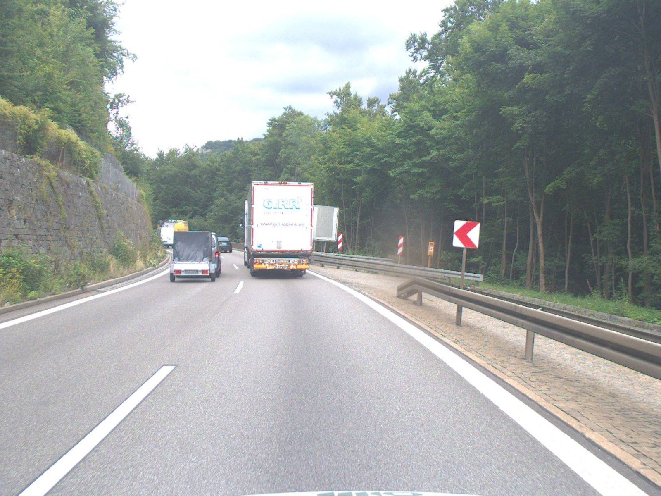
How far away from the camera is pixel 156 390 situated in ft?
22.9

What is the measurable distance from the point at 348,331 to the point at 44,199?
13.6m

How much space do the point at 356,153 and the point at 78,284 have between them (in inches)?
1313

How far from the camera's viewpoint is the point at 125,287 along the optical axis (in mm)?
22609

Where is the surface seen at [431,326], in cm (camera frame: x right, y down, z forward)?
(187, 139, 1236)

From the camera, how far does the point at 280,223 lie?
27.0 metres

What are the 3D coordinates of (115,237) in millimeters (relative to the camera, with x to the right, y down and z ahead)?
(-9935, -460, 30887)

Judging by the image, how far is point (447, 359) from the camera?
29.2 ft

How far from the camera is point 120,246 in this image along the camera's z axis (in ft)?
95.5

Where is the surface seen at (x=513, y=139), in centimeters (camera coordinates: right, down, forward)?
(917, -519, 3338)

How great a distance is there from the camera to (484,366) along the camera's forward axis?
839 centimetres

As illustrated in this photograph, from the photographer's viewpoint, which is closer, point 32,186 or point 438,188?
point 32,186

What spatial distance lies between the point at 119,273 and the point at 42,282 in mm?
9449

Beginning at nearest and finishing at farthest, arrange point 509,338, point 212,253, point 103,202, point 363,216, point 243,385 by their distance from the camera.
point 243,385
point 509,338
point 212,253
point 103,202
point 363,216

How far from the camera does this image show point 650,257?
23009mm

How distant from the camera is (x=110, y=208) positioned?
103ft

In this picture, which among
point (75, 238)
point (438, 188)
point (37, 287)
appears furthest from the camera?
point (438, 188)

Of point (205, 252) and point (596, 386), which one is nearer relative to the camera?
point (596, 386)

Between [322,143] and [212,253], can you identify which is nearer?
[212,253]

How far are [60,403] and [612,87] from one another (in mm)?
24121

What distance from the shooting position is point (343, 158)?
55790 millimetres

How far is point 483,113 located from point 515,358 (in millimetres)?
26228

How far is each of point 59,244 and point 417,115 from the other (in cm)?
3143
